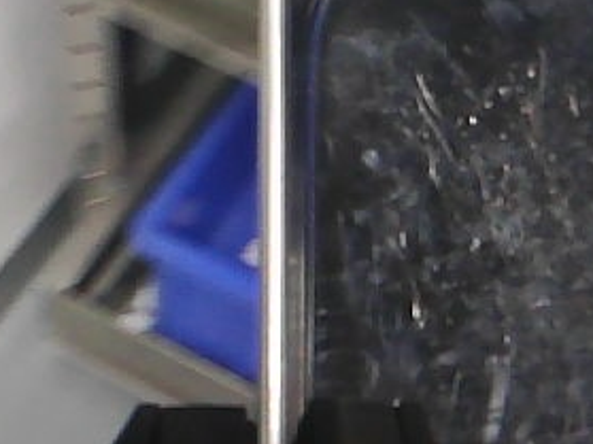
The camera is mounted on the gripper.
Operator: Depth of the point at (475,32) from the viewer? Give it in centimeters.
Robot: 16.6 centimeters or so.
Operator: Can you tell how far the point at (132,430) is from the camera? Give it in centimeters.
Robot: It's 10.6 centimeters away.
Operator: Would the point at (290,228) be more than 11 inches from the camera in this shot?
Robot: no
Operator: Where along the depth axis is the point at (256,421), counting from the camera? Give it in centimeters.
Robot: Approximately 11.1 centimeters.
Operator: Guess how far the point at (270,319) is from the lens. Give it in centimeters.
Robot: 12.4 centimeters or so.
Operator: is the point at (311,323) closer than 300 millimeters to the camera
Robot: yes
